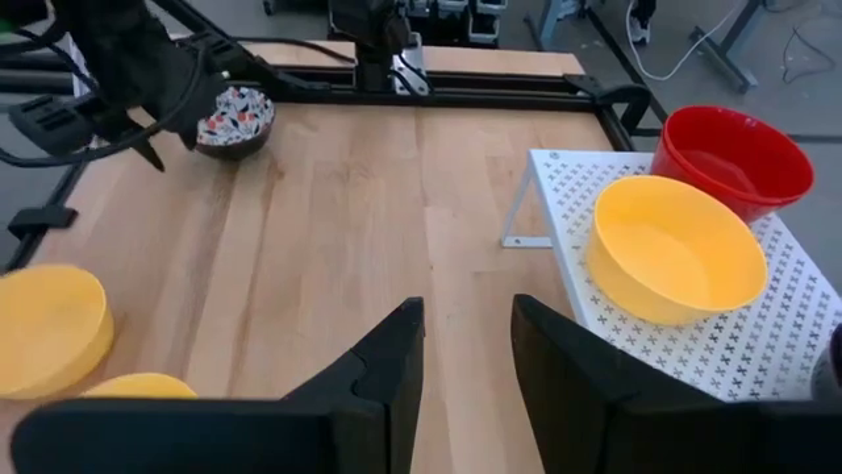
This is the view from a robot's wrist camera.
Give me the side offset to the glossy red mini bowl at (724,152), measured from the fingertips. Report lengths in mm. 276mm to the right.
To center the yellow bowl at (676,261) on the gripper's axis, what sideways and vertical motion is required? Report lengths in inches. 7.5in to the right and 3.1in down.
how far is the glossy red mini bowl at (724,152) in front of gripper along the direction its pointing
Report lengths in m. 0.311m.
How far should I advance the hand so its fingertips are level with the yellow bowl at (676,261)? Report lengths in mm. 212mm.
